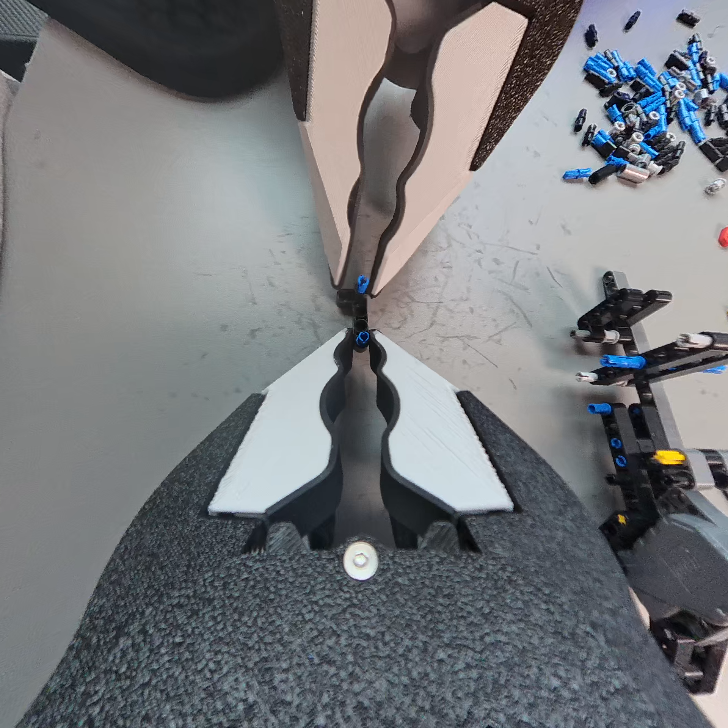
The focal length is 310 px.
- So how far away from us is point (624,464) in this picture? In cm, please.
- 13.9 cm.
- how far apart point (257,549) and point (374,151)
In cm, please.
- 20.7 cm.
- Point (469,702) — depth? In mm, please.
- 38 mm.
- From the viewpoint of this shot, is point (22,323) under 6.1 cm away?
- No.
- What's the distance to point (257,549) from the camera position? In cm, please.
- 6.0 cm.
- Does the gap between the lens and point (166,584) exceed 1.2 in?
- Yes.
